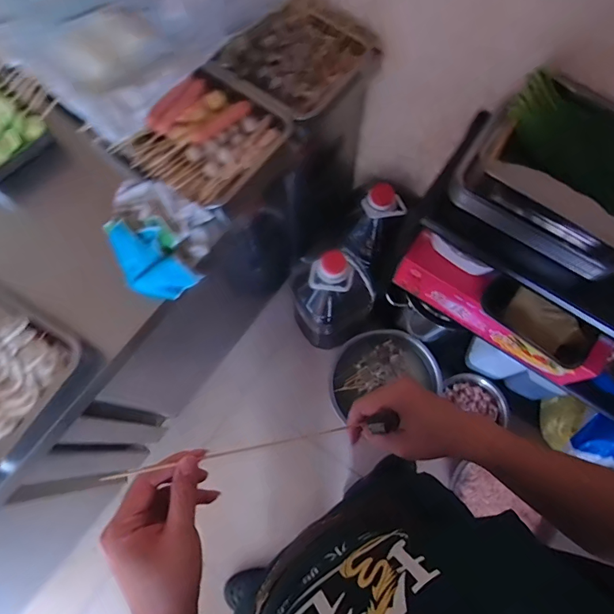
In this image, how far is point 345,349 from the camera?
153.2 cm

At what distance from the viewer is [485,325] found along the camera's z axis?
3.539ft

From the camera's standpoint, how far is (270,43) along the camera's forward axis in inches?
35.34

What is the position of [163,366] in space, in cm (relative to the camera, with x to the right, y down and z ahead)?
(-46.8, 19.7, 140.1)

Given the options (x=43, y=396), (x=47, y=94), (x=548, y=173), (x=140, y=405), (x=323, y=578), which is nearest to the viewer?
(x=323, y=578)

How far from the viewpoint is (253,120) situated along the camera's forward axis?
855 mm

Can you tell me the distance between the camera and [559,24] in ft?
2.82

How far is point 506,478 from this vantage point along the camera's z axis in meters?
0.44

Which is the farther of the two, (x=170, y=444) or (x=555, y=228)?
(x=170, y=444)

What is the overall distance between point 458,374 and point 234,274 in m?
0.88

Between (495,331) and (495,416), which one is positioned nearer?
(495,331)

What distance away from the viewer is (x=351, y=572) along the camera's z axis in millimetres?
344

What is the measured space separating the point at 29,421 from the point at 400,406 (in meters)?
0.63

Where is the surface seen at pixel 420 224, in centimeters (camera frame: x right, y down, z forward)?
(25.3, -18.2, 93.3)

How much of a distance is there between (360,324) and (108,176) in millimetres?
976

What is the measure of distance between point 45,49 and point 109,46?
0.13 m

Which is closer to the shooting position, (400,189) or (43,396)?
(43,396)

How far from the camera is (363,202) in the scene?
48.46 inches

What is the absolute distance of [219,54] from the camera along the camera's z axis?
904 millimetres

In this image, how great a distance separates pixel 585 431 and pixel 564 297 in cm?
60.8

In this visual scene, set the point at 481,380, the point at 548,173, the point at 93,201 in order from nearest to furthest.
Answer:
1. the point at 548,173
2. the point at 93,201
3. the point at 481,380

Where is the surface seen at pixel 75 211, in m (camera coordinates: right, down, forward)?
(-0.561, -0.232, 1.055)

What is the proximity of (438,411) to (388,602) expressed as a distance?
0.585ft
